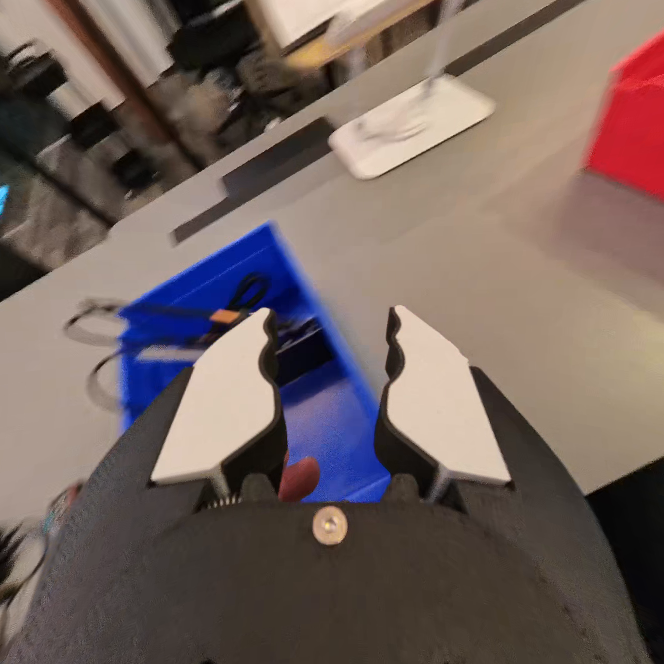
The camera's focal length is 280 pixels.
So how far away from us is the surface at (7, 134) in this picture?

Roughly 3470mm from the viewpoint.

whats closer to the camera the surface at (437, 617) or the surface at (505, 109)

It's the surface at (437, 617).

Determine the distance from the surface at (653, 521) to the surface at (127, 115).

Approximately 4139mm.

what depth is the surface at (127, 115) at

Estimated at 2767mm.

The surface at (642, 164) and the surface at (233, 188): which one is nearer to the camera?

The nearer one is the surface at (642, 164).

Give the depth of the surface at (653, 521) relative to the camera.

Somewhere near 259mm.

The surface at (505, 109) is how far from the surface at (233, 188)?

About 476mm.

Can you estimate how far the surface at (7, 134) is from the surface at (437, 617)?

It's about 5872mm.

